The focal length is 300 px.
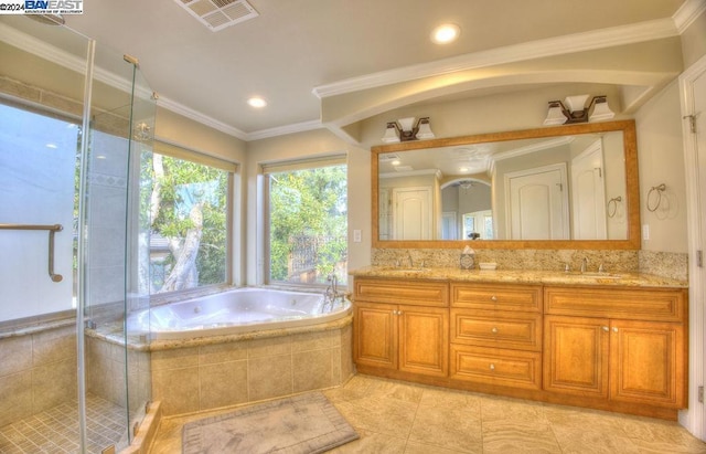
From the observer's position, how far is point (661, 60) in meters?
1.79

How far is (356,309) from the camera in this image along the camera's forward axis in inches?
101

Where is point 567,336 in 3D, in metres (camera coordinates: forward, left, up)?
(2.03, -1.45, -0.74)

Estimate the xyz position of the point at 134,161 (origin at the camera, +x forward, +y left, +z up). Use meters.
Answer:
(1.95, 1.41, 0.42)

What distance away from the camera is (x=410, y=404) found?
83.8 inches

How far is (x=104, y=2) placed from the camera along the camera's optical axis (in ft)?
5.40

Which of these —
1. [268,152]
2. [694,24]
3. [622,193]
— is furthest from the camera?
[268,152]

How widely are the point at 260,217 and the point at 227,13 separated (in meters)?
2.36

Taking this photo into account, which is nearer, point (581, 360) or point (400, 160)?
point (581, 360)

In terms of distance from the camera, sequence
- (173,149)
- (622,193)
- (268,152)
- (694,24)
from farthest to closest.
(268,152) > (173,149) > (622,193) > (694,24)

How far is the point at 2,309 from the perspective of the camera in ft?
6.25

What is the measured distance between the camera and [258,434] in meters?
1.79

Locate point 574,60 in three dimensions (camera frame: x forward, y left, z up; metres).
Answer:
(1.94, -1.42, 1.07)

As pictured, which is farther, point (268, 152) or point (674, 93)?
point (268, 152)

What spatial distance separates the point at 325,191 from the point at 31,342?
2613 millimetres

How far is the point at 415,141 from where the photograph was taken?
9.71ft

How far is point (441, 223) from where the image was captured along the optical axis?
287cm

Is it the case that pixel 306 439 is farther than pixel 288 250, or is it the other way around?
pixel 288 250

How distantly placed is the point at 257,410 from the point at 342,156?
2479mm

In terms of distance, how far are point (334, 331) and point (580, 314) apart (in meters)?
1.71

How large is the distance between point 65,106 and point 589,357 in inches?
156

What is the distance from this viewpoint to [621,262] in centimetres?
234

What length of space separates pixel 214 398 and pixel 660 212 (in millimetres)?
3272
